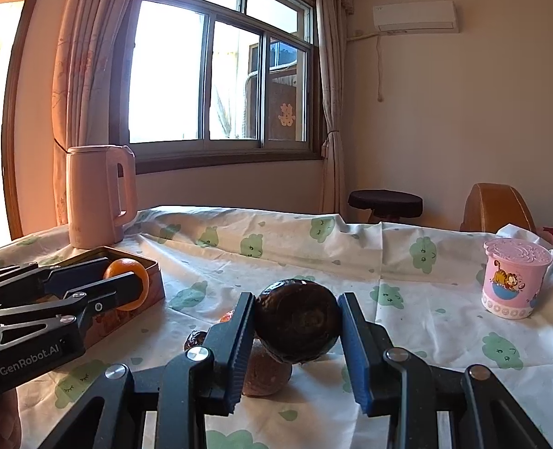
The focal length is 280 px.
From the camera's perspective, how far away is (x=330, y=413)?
17.3 cm

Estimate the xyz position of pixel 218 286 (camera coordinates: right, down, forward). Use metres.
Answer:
(-0.078, 0.082, 0.365)

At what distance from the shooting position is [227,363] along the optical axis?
0.075 meters

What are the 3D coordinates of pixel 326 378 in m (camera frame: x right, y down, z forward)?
(0.040, 0.131, 0.211)

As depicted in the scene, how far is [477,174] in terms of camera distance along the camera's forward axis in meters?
1.877

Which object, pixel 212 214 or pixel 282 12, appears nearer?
pixel 212 214

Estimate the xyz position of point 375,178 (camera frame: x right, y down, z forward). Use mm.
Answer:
(918, -434, 2485)

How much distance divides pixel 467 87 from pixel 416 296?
7.727 ft

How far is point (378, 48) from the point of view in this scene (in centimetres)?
217.2

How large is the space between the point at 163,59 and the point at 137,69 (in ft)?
0.596

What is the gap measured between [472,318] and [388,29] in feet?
8.845

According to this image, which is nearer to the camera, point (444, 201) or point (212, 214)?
point (212, 214)

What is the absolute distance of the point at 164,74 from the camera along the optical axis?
133.7 cm

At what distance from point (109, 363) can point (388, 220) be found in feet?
6.840

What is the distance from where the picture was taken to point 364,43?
2239mm

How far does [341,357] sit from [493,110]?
8.066 feet

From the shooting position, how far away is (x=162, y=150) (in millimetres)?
1401

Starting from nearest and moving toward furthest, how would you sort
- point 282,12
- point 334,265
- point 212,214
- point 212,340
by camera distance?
point 212,340
point 334,265
point 212,214
point 282,12

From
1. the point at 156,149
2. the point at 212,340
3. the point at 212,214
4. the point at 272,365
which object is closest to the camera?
the point at 212,340

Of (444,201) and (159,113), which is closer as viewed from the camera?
(159,113)

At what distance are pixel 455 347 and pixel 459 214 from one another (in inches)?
90.02

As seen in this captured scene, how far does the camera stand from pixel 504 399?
0.045m

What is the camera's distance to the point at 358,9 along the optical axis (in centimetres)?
216.7
